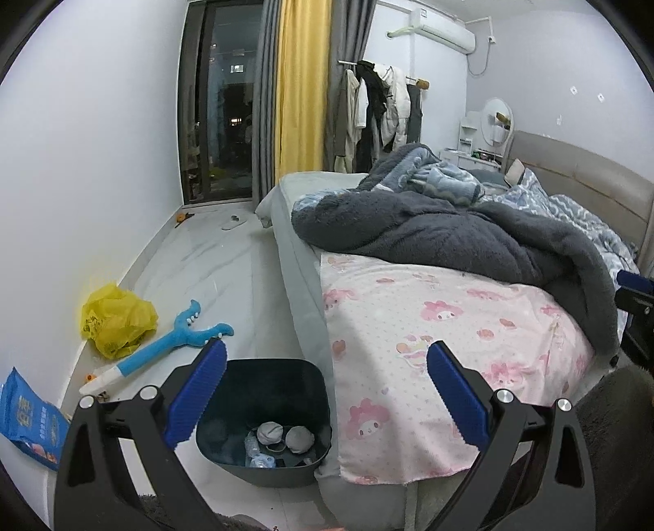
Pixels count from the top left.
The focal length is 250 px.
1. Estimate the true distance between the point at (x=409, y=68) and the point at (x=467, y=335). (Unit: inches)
about 106.9 inches
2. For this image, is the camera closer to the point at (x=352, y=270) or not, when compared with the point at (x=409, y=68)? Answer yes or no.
yes
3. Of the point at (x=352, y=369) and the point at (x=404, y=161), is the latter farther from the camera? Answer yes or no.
yes
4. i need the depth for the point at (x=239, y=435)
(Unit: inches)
about 19.9 inches
